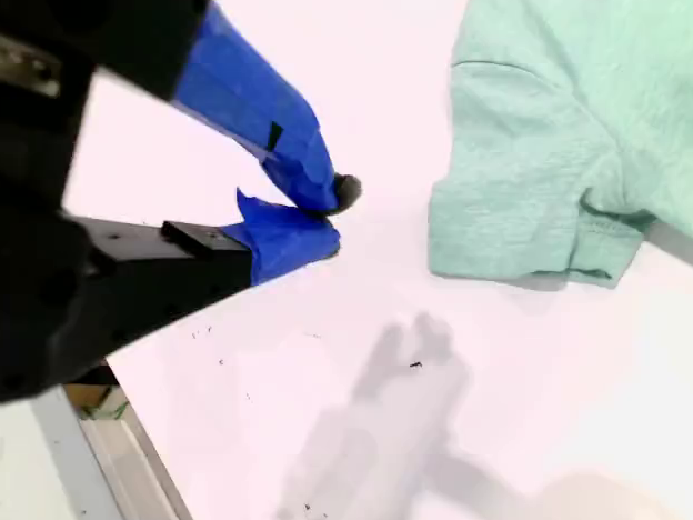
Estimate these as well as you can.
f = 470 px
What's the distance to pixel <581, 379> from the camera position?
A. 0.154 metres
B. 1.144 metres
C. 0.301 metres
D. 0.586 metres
A.
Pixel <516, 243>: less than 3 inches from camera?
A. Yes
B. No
B.
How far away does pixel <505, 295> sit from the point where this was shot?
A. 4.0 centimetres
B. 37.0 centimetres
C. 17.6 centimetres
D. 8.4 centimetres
C.
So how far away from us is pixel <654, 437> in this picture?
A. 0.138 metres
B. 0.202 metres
A.
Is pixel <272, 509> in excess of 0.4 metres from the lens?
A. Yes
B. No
B.
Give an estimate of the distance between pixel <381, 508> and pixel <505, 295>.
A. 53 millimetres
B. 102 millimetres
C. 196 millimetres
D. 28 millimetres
B.
